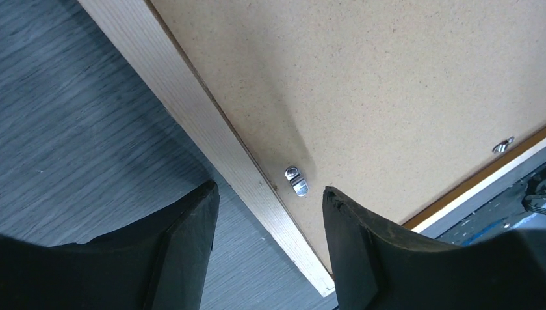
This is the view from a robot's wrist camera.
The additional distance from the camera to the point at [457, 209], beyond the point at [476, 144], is 7.8 centimeters.
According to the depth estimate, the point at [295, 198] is 16.7 centimeters from the camera.
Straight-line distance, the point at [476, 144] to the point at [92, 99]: 24.9 centimeters.
